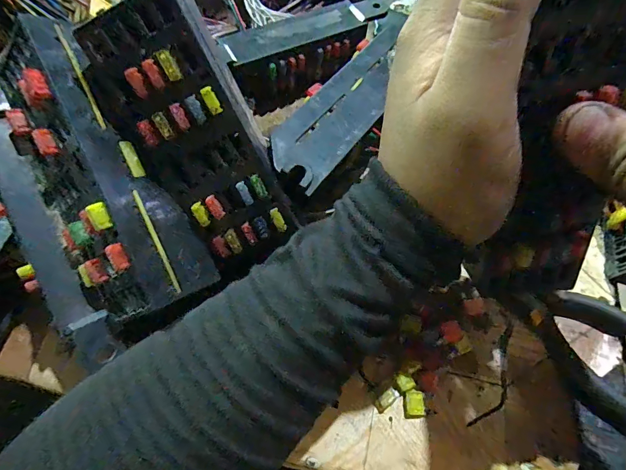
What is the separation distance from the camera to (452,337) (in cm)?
20.1

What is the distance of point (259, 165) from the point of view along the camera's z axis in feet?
0.579

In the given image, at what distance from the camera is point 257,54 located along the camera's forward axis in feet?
0.875

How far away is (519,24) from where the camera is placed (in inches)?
3.80

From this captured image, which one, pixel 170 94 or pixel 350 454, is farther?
pixel 350 454

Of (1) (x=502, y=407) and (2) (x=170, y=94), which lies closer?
(2) (x=170, y=94)

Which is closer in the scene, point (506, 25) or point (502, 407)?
point (506, 25)

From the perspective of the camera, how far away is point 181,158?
16.8cm

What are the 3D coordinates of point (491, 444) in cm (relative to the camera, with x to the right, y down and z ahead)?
(8.9, 10.4, 18.4)

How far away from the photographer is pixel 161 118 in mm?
159

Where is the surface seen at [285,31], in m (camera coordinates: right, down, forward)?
(-0.021, -0.154, 0.281)

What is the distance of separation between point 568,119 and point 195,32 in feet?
0.464

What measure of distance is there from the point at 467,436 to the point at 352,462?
2.31 inches

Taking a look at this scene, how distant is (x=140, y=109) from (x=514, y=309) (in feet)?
0.727

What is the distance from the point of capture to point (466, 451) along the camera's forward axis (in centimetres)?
18.3

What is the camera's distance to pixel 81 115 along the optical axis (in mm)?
159

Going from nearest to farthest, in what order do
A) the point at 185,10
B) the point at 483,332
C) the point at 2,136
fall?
the point at 185,10, the point at 2,136, the point at 483,332

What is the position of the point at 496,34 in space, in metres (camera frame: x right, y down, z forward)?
(0.048, -0.052, 0.096)

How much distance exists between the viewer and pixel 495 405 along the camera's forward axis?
0.192m

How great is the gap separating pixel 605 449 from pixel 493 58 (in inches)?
7.83

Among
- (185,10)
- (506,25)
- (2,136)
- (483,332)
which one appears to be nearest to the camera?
(506,25)

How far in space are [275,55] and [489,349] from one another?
0.241m

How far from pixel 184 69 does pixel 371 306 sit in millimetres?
123
